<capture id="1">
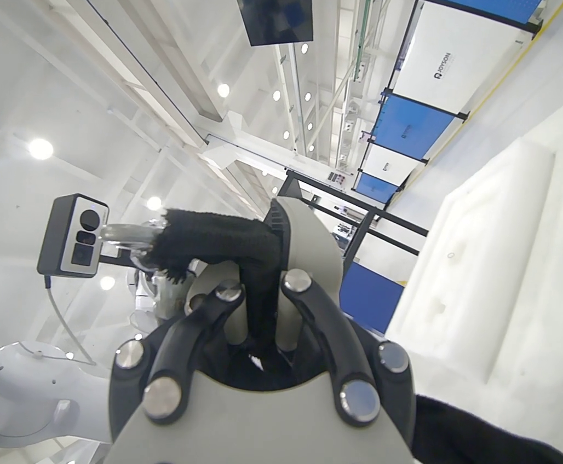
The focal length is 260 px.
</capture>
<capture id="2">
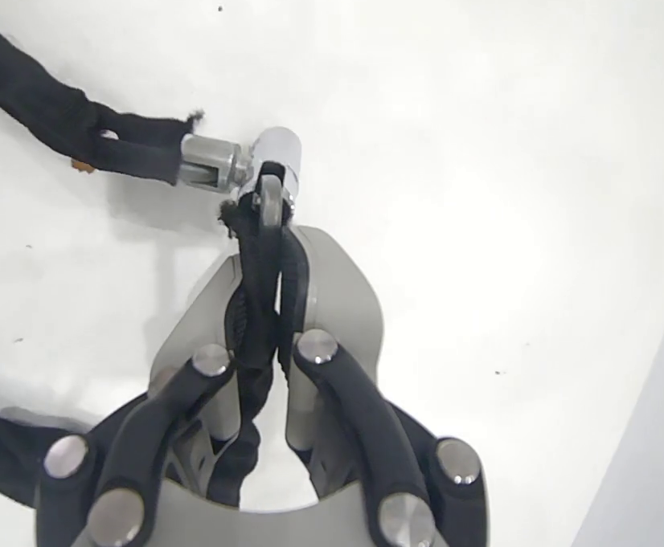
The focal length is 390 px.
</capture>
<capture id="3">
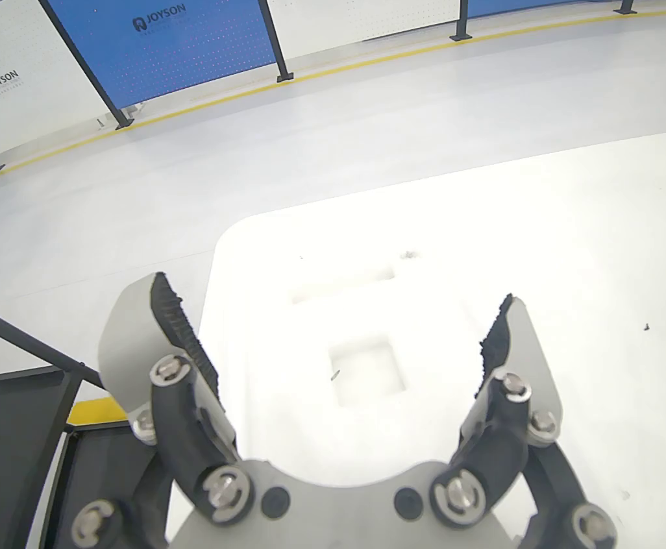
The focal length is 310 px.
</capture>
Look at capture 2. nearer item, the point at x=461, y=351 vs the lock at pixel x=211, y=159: The lock at pixel x=211, y=159.
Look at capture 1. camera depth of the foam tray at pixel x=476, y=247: 1.1 feet.
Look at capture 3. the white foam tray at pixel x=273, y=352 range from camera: 0.7 feet.
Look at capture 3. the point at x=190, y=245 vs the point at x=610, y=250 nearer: The point at x=610, y=250.
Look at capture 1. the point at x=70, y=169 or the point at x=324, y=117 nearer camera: The point at x=70, y=169.
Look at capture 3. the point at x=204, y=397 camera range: 0.3 feet.
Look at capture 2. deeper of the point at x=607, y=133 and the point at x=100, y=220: The point at x=607, y=133.
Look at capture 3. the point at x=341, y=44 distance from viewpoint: 7.8 feet.
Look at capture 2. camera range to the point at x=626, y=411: 0.8 feet.
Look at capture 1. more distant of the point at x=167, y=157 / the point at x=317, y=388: The point at x=167, y=157.
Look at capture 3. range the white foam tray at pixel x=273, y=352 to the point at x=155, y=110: 10.8 feet.
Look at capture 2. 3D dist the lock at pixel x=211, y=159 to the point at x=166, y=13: 0.2 feet.
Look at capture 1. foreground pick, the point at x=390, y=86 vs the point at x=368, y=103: The point at x=390, y=86.
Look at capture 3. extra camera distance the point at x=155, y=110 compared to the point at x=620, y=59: 3.3 feet.
